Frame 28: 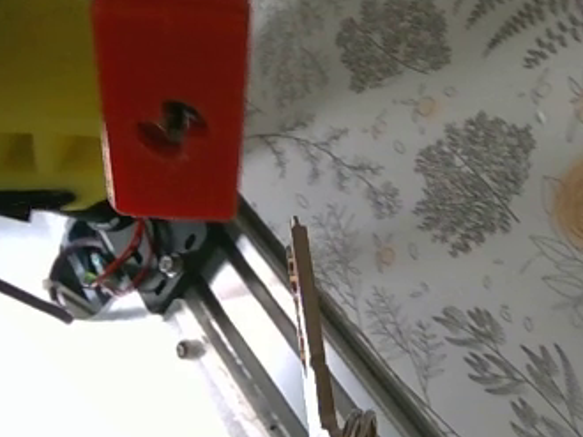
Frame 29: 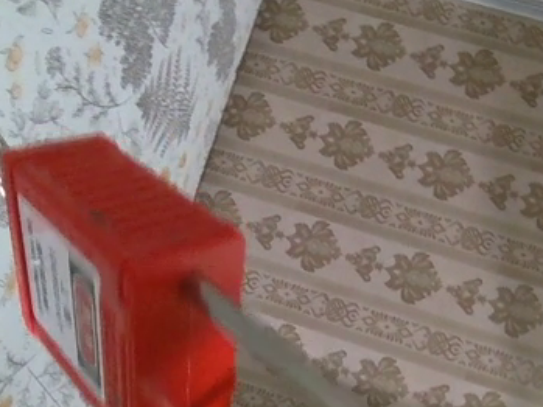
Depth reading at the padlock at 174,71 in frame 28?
From the lens, the padlock at 174,71 in frame 28 is about 9.5 cm away.
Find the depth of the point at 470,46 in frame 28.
Seen from the camera, the point at 470,46 in frame 28 lies at a depth of 31.0 cm.
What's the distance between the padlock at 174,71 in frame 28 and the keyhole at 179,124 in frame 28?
The padlock at 174,71 in frame 28 and the keyhole at 179,124 in frame 28 are 1.1 cm apart.
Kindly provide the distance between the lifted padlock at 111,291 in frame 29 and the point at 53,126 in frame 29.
A string stretched from the lifted padlock at 111,291 in frame 29 to the point at 53,126 in frame 29 would measure 31.7 cm.
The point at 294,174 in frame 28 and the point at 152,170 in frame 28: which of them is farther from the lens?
Of the point at 294,174 in frame 28 and the point at 152,170 in frame 28, the more remote from the camera is the point at 294,174 in frame 28.
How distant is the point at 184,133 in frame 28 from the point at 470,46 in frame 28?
The point at 470,46 in frame 28 and the point at 184,133 in frame 28 are 23.8 cm apart.
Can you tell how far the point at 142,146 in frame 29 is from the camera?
The depth of the point at 142,146 in frame 29 is 53.9 cm.
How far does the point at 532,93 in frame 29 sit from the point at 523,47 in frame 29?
The distance separating the point at 523,47 in frame 29 and the point at 532,93 in frame 29 is roughly 6.4 cm.
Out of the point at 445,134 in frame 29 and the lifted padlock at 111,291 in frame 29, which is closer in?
Looking at the point at 445,134 in frame 29 and the lifted padlock at 111,291 in frame 29, what sits nearer the lens is the lifted padlock at 111,291 in frame 29.
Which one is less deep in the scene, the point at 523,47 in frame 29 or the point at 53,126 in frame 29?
Of the point at 523,47 in frame 29 and the point at 53,126 in frame 29, the camera is closer to the point at 53,126 in frame 29.
